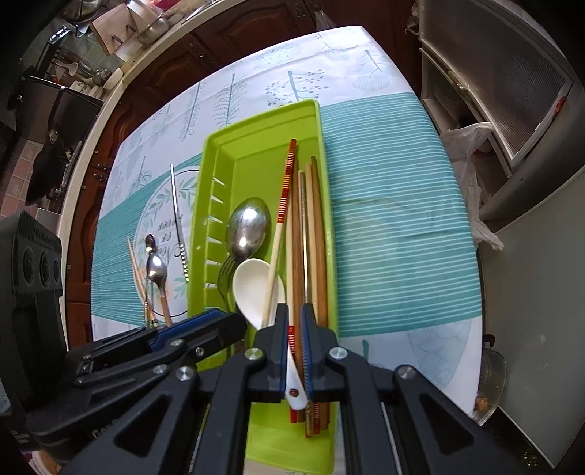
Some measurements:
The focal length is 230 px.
Judging from the image, how far is point (120,247) from point (211,330)? In cm, please. Tell me briefly.
Around 33.2 centimetres.

How far is point (293,412) from me, looking through this camera? In cm, please. Tell me briefly.
Roughly 15.1 centimetres from the viewpoint.

How far does point (343,151) sit from point (210,199)? In cm, please. Tell me briefly.
Looks like 13.3 centimetres.

For this image, determine the depth of point (120,247). In cm, please. Answer in a sentence.
Its depth is about 31.5 centimetres.

